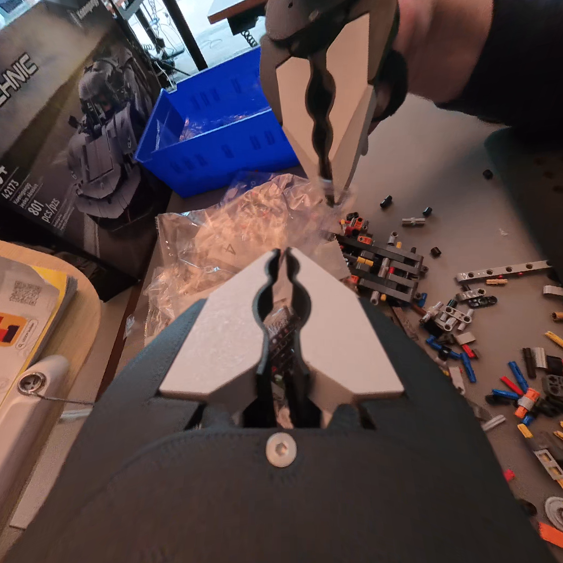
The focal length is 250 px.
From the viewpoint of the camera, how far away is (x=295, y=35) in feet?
0.51

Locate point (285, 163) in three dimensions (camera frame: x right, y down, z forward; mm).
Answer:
(7, -193, 404)

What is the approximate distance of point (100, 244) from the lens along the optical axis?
0.35 m

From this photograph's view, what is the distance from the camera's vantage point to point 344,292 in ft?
0.32

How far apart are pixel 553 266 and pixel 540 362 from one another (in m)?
0.09

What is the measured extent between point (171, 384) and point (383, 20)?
7.76 inches

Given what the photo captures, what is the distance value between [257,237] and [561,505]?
13.99 inches

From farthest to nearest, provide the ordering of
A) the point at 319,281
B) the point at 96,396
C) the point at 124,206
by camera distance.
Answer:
the point at 124,206 → the point at 96,396 → the point at 319,281

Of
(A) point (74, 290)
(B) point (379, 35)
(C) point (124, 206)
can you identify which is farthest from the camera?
(C) point (124, 206)

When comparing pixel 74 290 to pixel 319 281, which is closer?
pixel 319 281

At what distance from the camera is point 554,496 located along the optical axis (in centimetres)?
17.4

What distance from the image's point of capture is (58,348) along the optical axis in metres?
0.16

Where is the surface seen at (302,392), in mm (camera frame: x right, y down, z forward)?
(7, 33, 76)

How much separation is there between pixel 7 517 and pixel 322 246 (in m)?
0.27

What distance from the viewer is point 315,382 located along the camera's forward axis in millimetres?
69

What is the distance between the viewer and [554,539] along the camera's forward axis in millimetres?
162

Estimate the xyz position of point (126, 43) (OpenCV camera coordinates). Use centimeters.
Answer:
(-26.5, -40.8, 42.2)

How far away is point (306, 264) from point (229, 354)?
0.06 metres

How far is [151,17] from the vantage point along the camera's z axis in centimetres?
290.0

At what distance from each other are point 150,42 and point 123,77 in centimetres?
375.0

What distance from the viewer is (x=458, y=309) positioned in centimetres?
24.4

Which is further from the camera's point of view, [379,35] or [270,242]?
[270,242]

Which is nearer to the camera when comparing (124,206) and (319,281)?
(319,281)
